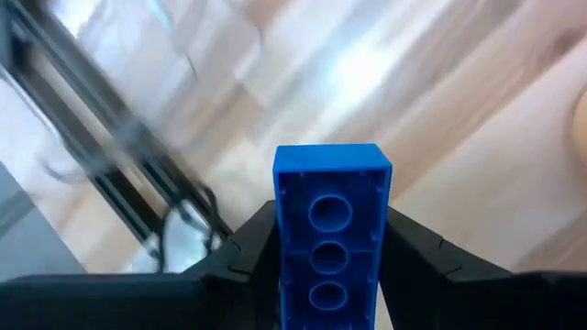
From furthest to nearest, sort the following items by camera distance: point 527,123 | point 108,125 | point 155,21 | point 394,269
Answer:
1. point 108,125
2. point 155,21
3. point 527,123
4. point 394,269

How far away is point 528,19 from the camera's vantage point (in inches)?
7.58

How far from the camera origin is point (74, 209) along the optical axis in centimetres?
34.1

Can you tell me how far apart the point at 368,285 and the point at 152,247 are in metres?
0.27

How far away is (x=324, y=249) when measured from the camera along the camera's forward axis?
0.09m

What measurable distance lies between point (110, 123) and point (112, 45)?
0.08 m

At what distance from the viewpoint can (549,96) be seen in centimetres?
19.5

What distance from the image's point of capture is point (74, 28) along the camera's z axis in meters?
0.30

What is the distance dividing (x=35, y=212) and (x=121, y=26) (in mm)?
259

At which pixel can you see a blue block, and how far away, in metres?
(332, 196), 0.078 metres

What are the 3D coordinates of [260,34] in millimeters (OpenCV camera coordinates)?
(-30, -112, 249)

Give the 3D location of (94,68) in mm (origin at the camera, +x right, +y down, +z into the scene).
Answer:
(-207, -102, 303)

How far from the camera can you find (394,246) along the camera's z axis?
79 mm

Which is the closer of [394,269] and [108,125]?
[394,269]

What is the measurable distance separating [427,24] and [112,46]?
0.29m

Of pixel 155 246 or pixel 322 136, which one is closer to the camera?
pixel 322 136

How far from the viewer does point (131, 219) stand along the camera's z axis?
12.12 inches

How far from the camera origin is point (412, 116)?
222mm
